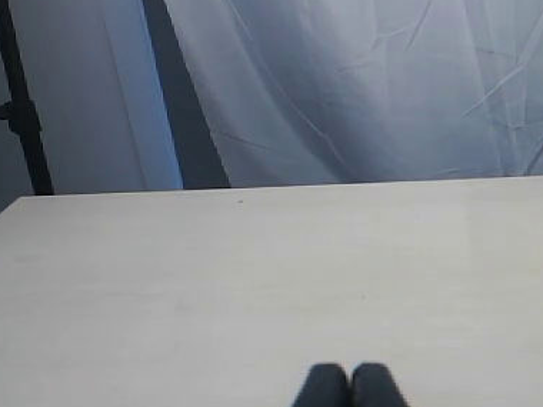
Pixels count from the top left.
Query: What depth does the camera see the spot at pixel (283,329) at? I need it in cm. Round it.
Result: The camera is 49 cm from the spot at pixel (283,329).
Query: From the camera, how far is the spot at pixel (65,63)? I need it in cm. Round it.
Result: The camera is 103 cm from the spot at pixel (65,63).
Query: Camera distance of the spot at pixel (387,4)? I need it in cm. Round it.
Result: The depth is 78 cm.
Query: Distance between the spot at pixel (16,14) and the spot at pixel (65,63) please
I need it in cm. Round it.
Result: Best guess: 17 cm.
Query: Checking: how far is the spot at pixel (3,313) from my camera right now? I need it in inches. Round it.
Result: Close to 22 in.
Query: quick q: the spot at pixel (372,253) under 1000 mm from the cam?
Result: yes
